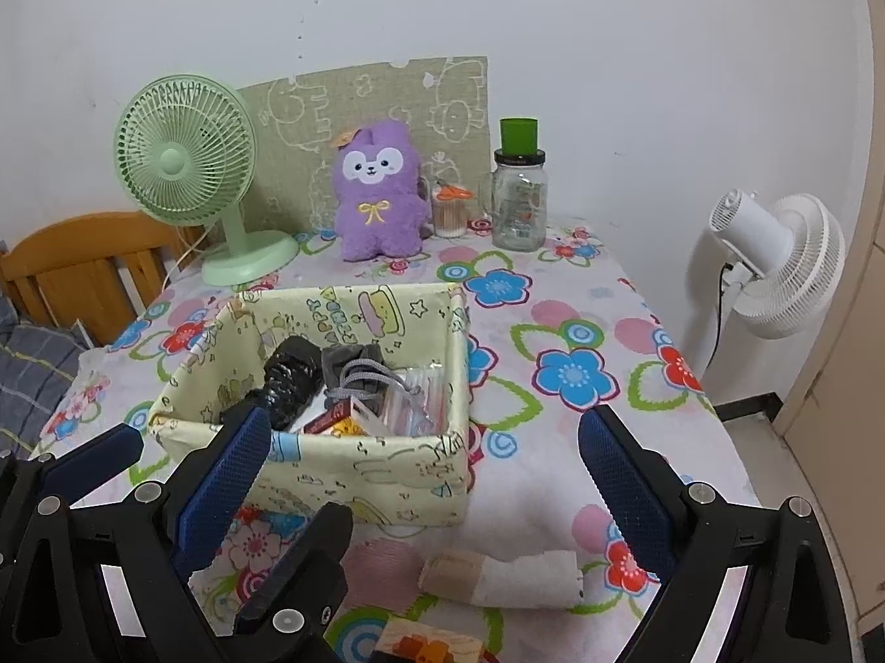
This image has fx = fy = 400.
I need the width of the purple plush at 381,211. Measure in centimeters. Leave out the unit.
12.4
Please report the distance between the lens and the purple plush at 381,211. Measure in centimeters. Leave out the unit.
55.7
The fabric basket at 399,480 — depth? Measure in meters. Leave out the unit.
0.200
